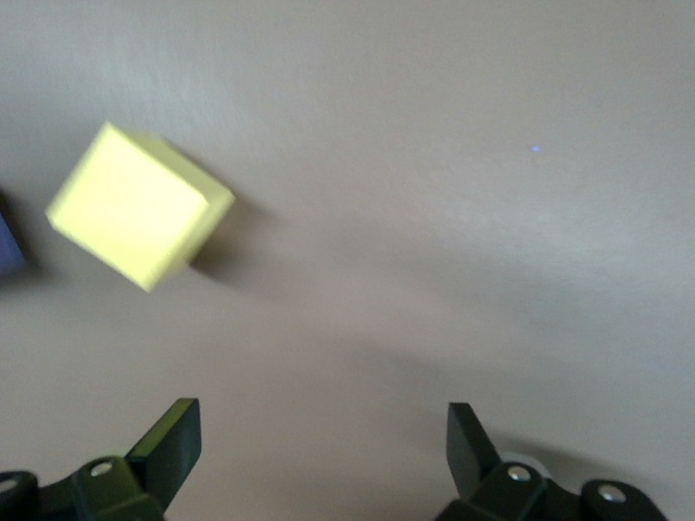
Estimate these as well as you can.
Operator: Determine if the end effector, advanced 8cm along its pointing direction, would still be short of the yellow block @ (136, 203). (Y/N)
Robot: N
Operator: From the wrist camera's point of view, how high or low is the blue block @ (13, 259) relative to the gripper's aim, in centimetres?
Robot: up 5.6
Operator: The yellow block @ (136, 203) - up or down from the tool axis in the wrist image?
Robot: up
Operator: left or right of the gripper, the blue block @ (13, 259)?
Robot: left
Operator: gripper has to go left to reach the yellow block @ (136, 203)? (Y/N)
Robot: Y
Operator: If the end effector travels 20cm straight along where it's pointed, does it stop short of the blue block @ (13, 259)? (Y/N)
Robot: N
